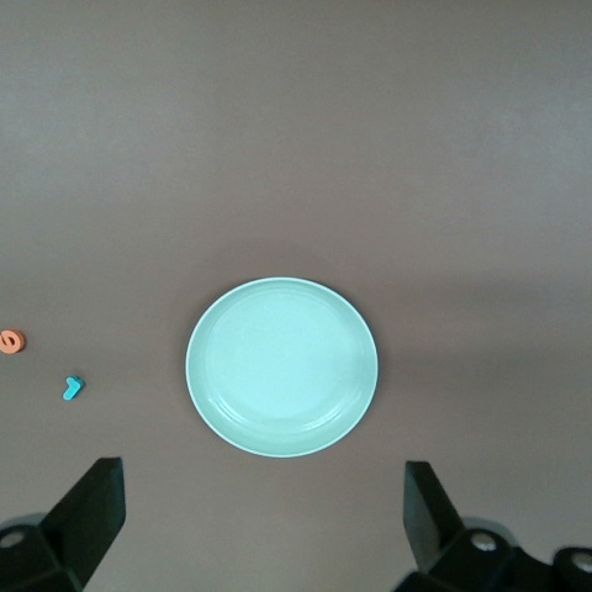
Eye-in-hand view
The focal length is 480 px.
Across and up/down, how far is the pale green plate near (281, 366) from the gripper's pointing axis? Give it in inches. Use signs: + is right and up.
[-0.2, -2.2]
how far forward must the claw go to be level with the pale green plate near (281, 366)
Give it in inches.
13.7
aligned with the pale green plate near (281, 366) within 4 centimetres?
No
